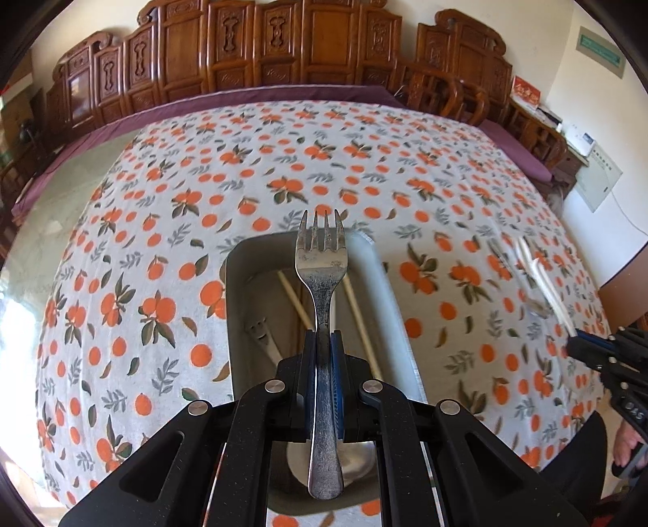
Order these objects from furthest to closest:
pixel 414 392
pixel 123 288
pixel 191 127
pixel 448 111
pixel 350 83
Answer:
pixel 350 83
pixel 448 111
pixel 191 127
pixel 123 288
pixel 414 392

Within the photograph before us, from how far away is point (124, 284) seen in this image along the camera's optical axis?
223 millimetres

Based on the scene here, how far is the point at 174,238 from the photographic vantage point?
26.2 centimetres

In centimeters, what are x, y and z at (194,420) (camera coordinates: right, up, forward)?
(-4.0, -4.5, 6.0)

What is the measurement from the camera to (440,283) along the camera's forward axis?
259mm

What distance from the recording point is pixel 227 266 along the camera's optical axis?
18.3 centimetres

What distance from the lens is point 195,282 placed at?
0.235 m

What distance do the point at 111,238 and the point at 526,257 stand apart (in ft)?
2.016

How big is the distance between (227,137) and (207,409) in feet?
1.544

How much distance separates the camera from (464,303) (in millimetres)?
249

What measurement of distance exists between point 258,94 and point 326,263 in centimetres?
105.1

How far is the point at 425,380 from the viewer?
20.2 cm

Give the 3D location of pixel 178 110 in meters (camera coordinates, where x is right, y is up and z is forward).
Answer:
(-0.605, 0.689, 0.740)

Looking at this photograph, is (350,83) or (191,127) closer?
(191,127)

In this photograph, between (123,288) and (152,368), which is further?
(123,288)

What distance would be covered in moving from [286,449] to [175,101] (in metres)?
1.349

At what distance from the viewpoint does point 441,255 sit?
11.11 inches

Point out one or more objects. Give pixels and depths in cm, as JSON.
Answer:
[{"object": "metal fork", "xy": [322, 284], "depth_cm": 13.0}, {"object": "tablecloth", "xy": [162, 243], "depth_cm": 25.6}, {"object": "grey box", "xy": [389, 300], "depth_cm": 18.7}]
